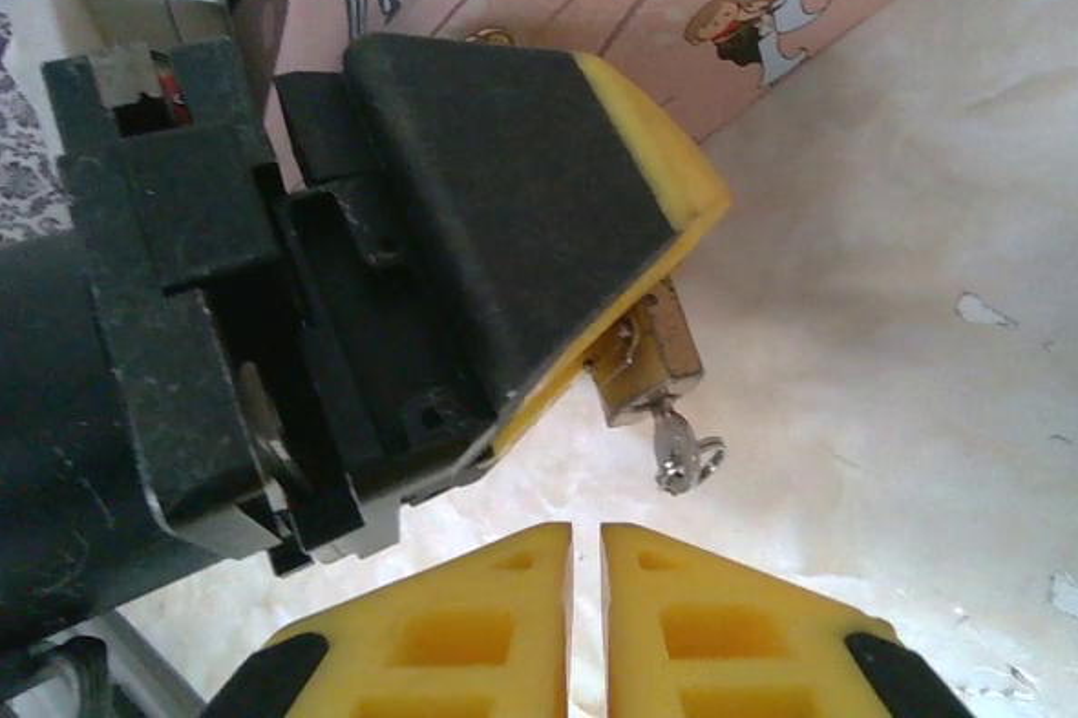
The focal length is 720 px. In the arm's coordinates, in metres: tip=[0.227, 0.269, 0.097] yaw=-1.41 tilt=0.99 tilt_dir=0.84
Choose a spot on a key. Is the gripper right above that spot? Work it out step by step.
Key: at (686, 459)
Where the gripper would land: (864, 523)
Error right in the image ≈ -0.016 m
Error up in the image ≈ 0.014 m
Image right, in the arm's axes = (cos(yaw), sin(yaw)) = (cos(-1.41), sin(-1.41)) = (0.160, -0.987)
Image up, in the arm's axes = (-sin(yaw), cos(yaw)) = (0.987, 0.160)
Move = error right · image right + error up · image up = -0.016 · (0.160, -0.987) + 0.014 · (0.987, 0.160) = (0.011, 0.018) m
New position = tip + move = (0.227, 0.269) + (0.011, 0.018) = (0.238, 0.287) m
Distance to move = √(0.011² + 0.018²) = 0.021 m
Lined up (within 0.02 m)? 0.021 ≥ 0.02, so no
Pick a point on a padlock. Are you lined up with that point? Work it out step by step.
Padlock: at (642, 359)
Where the gripper would land: (864, 523)
Error right in the image ≈ -0.011 m
Error up in the image ≈ 0.031 m
Image right, in the arm's axes = (cos(yaw), sin(yaw)) = (cos(-1.41), sin(-1.41)) = (0.160, -0.987)
Image up, in the arm's axes = (-sin(yaw), cos(yaw)) = (0.987, 0.160)
Move = error right · image right + error up · image up = -0.011 · (0.160, -0.987) + 0.031 · (0.987, 0.160) = (0.029, 0.016) m
New position = tip + move = (0.227, 0.269) + (0.029, 0.016) = (0.256, 0.285) m
Distance to move = √(0.029² + 0.016²) = 0.033 m
Lined up (within 0.02 m)? 0.033 ≥ 0.02, so no
